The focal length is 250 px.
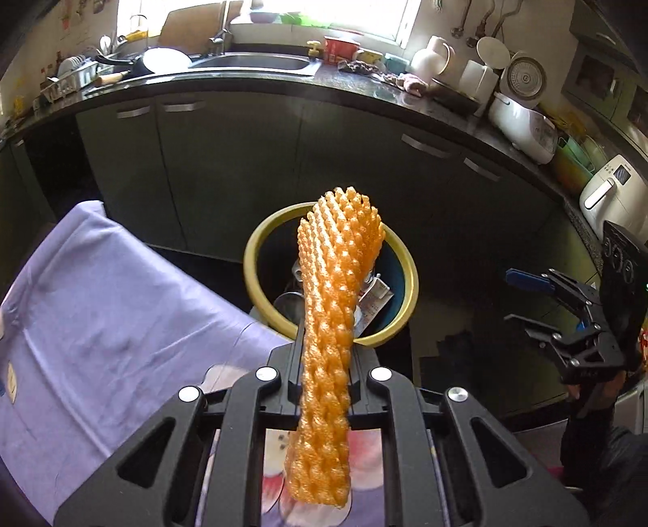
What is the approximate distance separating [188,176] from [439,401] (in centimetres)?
81.3

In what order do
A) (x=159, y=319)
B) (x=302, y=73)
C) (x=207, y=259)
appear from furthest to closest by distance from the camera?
1. (x=207, y=259)
2. (x=302, y=73)
3. (x=159, y=319)

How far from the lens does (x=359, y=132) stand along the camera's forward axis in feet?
1.744

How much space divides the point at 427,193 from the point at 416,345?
2.175ft

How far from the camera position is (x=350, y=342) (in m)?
0.079

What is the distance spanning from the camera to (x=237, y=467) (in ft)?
0.124

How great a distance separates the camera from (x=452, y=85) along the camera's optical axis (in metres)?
0.673

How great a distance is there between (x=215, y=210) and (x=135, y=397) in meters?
0.729

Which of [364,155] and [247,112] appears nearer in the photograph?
[247,112]

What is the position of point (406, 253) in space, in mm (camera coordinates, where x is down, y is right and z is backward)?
(-19, 128, -363)

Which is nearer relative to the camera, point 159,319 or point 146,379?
point 146,379

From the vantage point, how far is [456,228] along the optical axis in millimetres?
744

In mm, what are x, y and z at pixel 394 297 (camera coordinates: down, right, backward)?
(47, 108, -358)

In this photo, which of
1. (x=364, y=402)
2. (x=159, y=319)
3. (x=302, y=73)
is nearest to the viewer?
(x=364, y=402)

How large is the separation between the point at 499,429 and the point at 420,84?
89.8cm

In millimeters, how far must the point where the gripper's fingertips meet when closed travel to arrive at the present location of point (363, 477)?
140

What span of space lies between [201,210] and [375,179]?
0.582 meters

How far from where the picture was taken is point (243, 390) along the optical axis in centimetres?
6.5

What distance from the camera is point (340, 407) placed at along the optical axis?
6.5 cm

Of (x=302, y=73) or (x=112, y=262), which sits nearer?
(x=112, y=262)

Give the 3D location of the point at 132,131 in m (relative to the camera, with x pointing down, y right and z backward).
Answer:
(-0.406, -0.576, -0.508)

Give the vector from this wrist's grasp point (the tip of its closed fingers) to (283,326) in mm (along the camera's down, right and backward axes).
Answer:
(30, -41, -130)

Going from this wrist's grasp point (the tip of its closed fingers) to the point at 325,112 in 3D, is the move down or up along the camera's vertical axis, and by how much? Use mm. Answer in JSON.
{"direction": "up", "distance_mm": 386}

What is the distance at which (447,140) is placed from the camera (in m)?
0.507

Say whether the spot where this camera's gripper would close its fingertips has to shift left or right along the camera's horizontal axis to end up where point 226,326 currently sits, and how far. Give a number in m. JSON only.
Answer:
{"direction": "left", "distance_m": 0.083}

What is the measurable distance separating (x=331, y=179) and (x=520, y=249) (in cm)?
80.6

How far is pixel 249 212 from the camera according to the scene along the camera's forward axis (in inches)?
30.60
